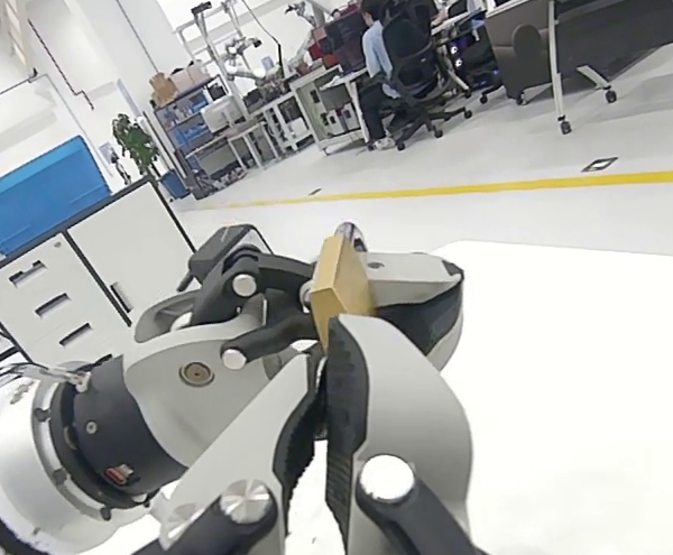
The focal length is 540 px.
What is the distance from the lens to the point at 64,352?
6.198 ft

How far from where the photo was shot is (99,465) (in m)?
0.22

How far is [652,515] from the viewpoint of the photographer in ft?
0.91

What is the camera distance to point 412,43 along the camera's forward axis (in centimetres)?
447.2

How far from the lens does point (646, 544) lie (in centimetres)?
26.2
